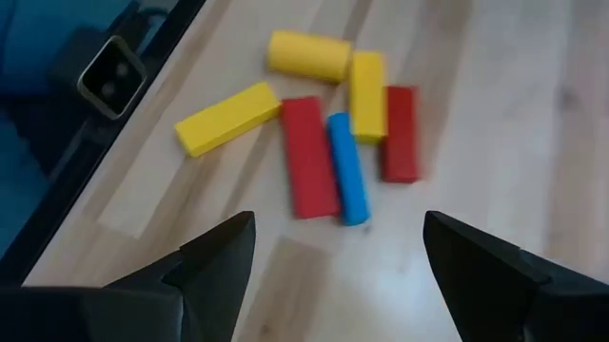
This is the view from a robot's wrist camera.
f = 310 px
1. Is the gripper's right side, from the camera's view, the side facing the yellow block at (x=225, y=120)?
No
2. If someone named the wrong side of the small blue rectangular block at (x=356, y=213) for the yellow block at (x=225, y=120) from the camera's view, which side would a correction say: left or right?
Left
